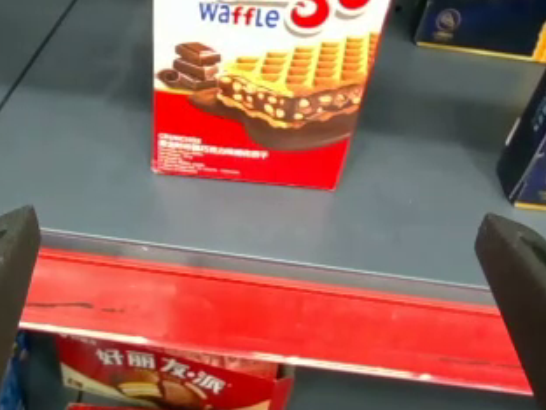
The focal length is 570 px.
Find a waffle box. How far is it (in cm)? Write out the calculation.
Position in the image: (266, 51)
Edge pixels: (154, 59), (375, 59)
Apparent size = 375 - 154 = 221 px
Real size ≈ 9.6 cm
Depth = focal length * real size / apparent size = 570 * 9.6 / 221 = 24.8 cm
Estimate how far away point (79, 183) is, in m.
0.286
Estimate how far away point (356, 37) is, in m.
0.239
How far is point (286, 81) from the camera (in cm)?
25.5
